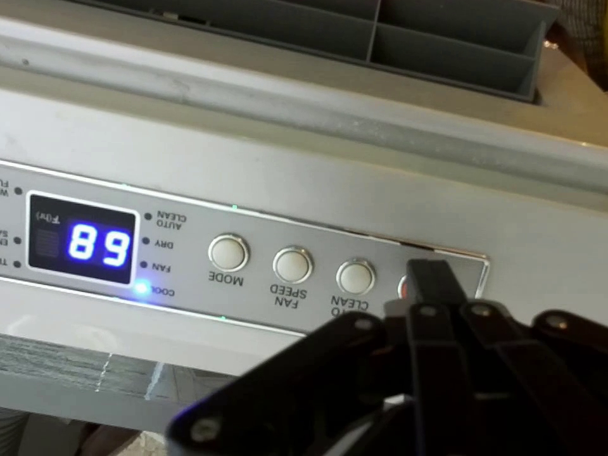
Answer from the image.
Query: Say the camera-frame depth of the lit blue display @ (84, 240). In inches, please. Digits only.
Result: 7.1
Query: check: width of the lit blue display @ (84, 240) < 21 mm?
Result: No.
